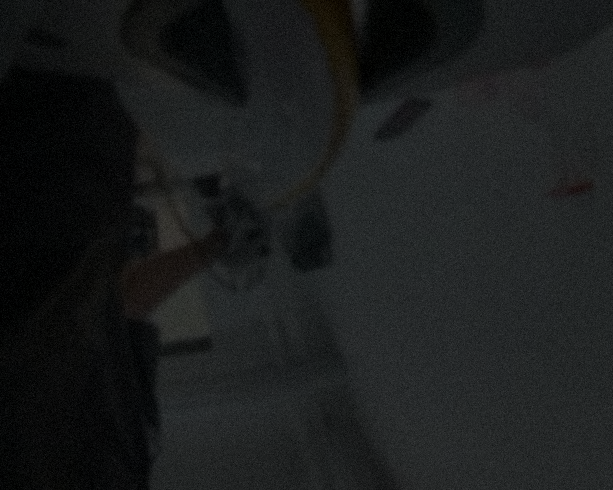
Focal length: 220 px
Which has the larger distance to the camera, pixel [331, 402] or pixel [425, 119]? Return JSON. {"result": "pixel [331, 402]"}
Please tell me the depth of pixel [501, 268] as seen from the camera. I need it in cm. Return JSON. {"result_cm": 35.8}
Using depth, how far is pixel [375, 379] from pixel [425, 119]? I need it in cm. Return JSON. {"result_cm": 132.2}
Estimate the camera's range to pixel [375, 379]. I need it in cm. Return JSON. {"result_cm": 119.1}
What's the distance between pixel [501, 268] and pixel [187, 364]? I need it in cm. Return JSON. {"result_cm": 268.2}
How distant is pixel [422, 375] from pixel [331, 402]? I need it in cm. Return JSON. {"result_cm": 173.6}
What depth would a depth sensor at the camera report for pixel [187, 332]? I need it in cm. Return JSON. {"result_cm": 222.6}
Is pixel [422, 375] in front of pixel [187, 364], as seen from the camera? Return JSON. {"result": true}
